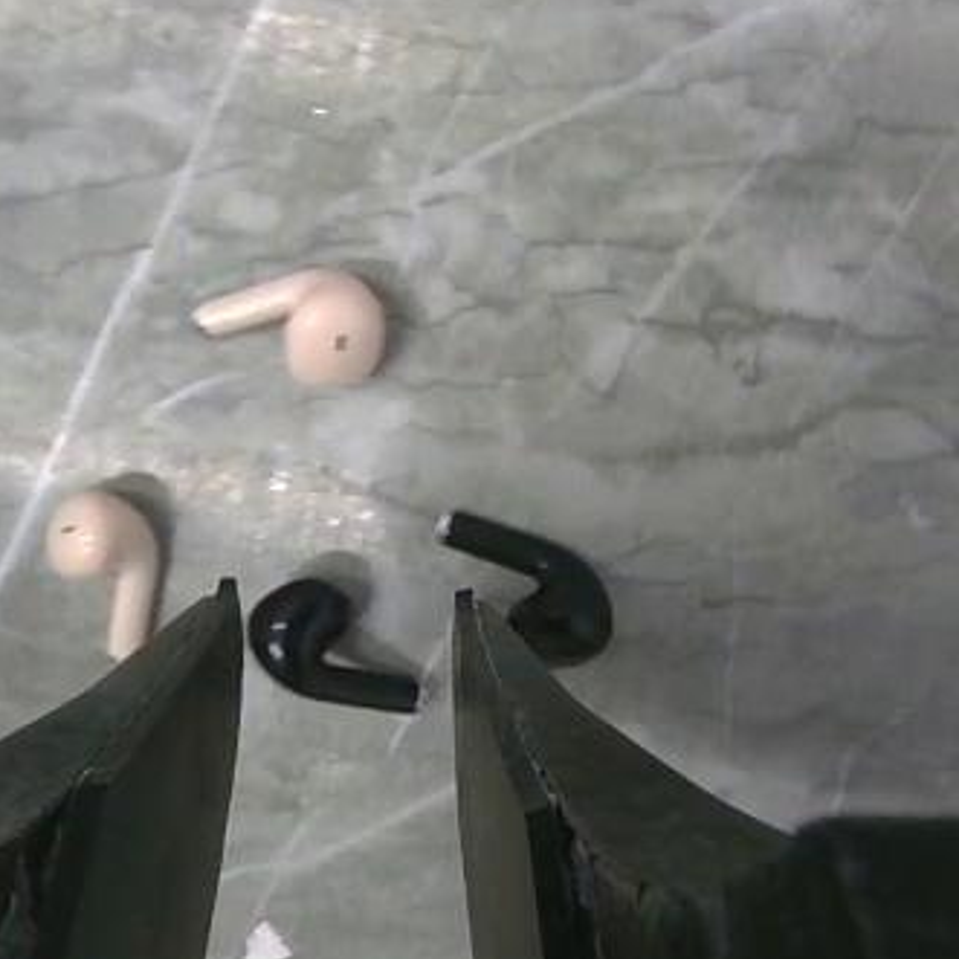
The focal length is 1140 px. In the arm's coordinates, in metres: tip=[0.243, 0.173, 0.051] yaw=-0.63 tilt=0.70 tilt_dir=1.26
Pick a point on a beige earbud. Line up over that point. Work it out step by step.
Beige earbud: at (334, 317)
Spot straight below the gripper: (418, 547)
Offset right in the image: about -0.010 m
Offset up in the image: about 0.038 m
Image right, in the arm's axes = (cos(yaw), sin(yaw)) = (cos(-0.63), sin(-0.63)) = (0.808, -0.589)
Image up, in the arm's axes = (-sin(yaw), cos(yaw)) = (0.589, 0.808)
Move = offset right * image right + offset up * image up = -0.010 * (0.808, -0.589) + 0.038 * (0.589, 0.808) = (0.014, 0.037) m
New position = tip + move = (0.243, 0.173) + (0.014, 0.037) = (0.257, 0.210) m
Distance to move = sqrt(0.014^2 + 0.037^2) = 0.040 m
Already lined up (within 0.02 m)? 0.040 >= 0.02, so no
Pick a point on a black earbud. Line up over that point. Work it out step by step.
Black earbud: at (566, 621)
Spot straight below the gripper: (418, 547)
Offset right in the image: about 0.025 m
Offset up in the image: about -0.008 m
Image right, in the arm's axes = (cos(yaw), sin(yaw)) = (cos(-0.63), sin(-0.63)) = (0.808, -0.589)
Image up, in the arm's axes = (-sin(yaw), cos(yaw)) = (0.589, 0.808)
Move = offset right * image right + offset up * image up = 0.025 * (0.808, -0.589) + (-0.008) * (0.589, 0.808) = (0.015, -0.021) m
New position = tip + move = (0.243, 0.173) + (0.015, -0.021) = (0.258, 0.152) m
Distance to move = sqrt(0.015^2 + (-0.021)^2) = 0.026 m
Already lined up (within 0.02 m)? 0.026 >= 0.02, so no
